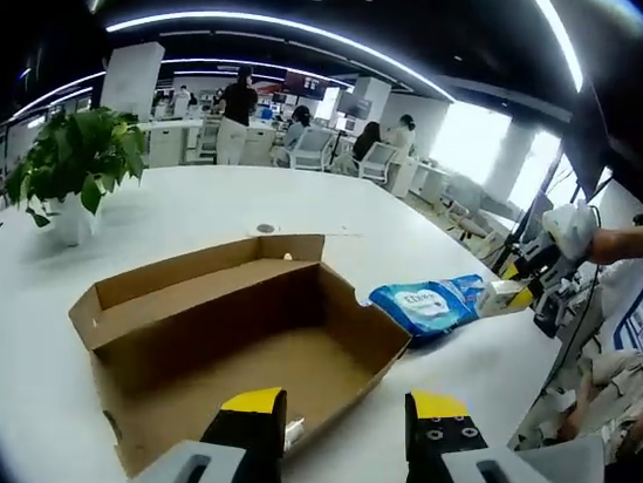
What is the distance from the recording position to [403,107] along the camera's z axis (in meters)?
4.931

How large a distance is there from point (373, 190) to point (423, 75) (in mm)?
4045

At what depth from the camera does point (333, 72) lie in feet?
17.213

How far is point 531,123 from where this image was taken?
275.7 cm

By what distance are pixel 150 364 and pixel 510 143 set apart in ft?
16.308

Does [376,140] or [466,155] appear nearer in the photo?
[376,140]

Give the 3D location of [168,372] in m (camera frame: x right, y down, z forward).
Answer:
(-0.173, 0.132, 0.204)

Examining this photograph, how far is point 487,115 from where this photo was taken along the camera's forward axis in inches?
134.78

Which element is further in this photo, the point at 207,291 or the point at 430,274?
the point at 430,274

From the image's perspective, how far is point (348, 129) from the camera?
3.425m

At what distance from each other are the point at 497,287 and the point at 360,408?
257 mm

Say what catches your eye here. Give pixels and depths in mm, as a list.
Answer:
- blue soft wipes pack (433, 301): 381 mm
- open brown cardboard shoe box (236, 331): 261 mm
- white table (182, 215): 530 mm

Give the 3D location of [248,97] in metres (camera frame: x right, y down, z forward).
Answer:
(-0.789, -1.535, 2.219)

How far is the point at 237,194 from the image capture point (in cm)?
70.4

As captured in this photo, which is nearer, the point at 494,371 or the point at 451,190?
the point at 494,371

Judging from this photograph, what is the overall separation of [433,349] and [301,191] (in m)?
0.656

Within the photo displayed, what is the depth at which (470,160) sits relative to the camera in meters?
3.852

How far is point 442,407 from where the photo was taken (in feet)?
0.240
